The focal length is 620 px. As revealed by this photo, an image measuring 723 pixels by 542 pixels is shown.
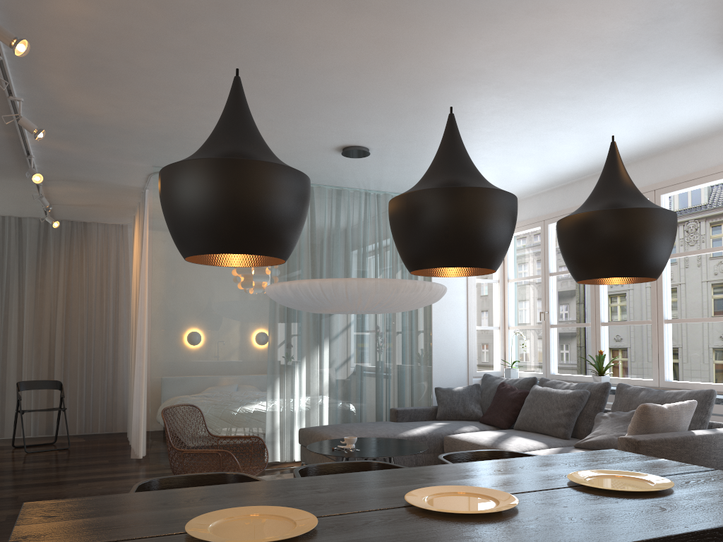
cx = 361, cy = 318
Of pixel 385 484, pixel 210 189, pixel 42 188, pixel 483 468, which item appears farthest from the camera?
pixel 42 188

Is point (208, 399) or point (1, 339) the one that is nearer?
point (208, 399)

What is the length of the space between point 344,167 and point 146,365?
2.86 m

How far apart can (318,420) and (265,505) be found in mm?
4207

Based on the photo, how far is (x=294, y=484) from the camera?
2.24 m

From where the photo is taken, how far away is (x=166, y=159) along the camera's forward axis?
213 inches

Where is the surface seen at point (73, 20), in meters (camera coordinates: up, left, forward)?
(1.47, 1.43, 3.10)

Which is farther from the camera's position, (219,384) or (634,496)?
(219,384)

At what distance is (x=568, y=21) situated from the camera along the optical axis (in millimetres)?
3109

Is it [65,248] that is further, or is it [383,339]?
[65,248]

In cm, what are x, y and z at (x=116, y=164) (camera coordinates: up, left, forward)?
(137, 218, 554)

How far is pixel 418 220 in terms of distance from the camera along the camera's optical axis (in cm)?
186

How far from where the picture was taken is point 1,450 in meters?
7.02

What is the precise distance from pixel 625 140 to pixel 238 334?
12.2ft

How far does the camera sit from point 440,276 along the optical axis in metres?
2.14

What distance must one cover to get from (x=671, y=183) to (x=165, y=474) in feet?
16.2

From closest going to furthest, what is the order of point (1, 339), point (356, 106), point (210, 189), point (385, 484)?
point (210, 189) < point (385, 484) < point (356, 106) < point (1, 339)

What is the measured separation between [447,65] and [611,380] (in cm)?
335

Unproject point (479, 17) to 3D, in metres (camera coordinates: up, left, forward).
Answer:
(1.48, -0.58, 3.08)

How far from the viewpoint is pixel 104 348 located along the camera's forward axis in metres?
8.08

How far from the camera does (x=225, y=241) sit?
5.14 ft

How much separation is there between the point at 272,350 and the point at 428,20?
3590mm

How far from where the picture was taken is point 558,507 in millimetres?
1919
